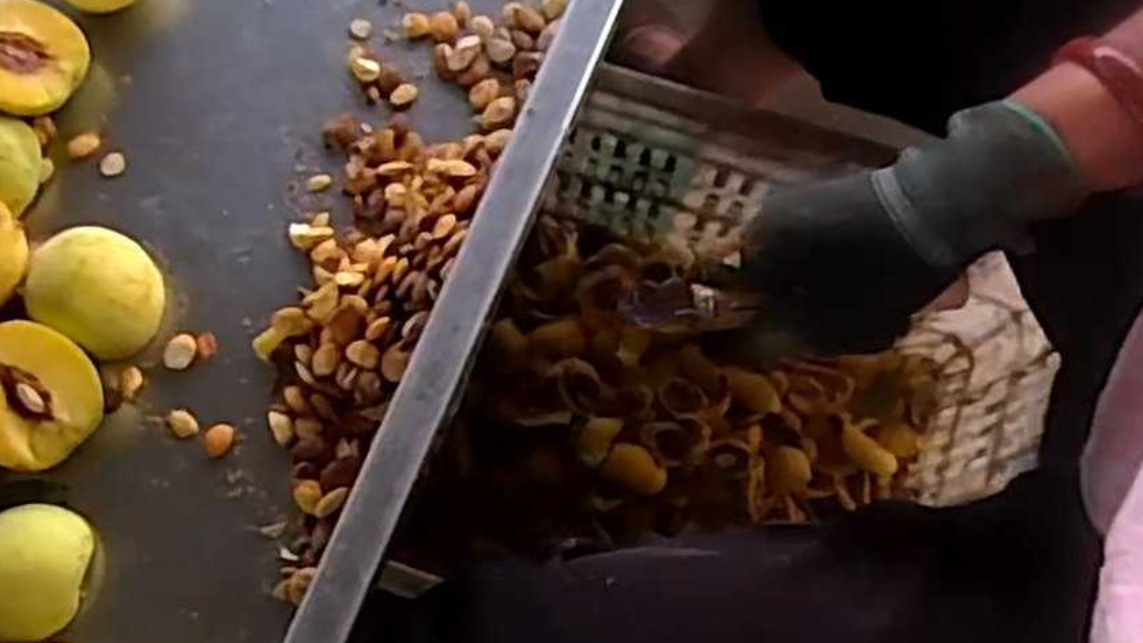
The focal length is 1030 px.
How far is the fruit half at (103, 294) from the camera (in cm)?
47.5
